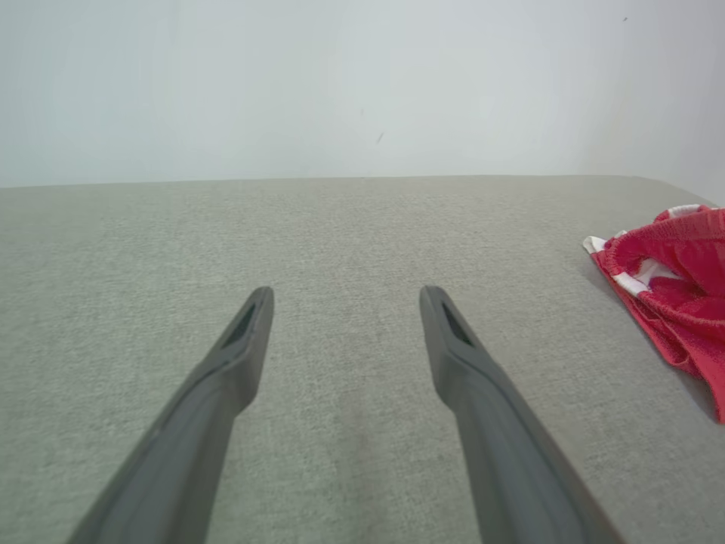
<question>Pixel (174, 56) is less than 22in from camera, true?
(A) No
(B) Yes</question>
<answer>B</answer>
<question>what depth is pixel (659, 424) at
(A) 1.9in
(B) 7.0in
(C) 3.6in
(D) 13.5in</question>
<answer>B</answer>
<question>what is distance of pixel (285, 240) to the camera
(A) 18.4in
(B) 9.9in
(C) 5.4in
(D) 2.9in</question>
<answer>B</answer>
<question>In this picture, how far from the camera is pixel (343, 517)?
(A) 2.8in
(B) 8.7in
(C) 15.5in
(D) 4.9in</question>
<answer>D</answer>
<question>Checking: how far is pixel (723, 365) from my camera right now?
(A) 7.8in
(B) 3.8in</question>
<answer>A</answer>
<question>Pixel (279, 270) closer than pixel (439, 198)?
(A) No
(B) Yes</question>
<answer>B</answer>
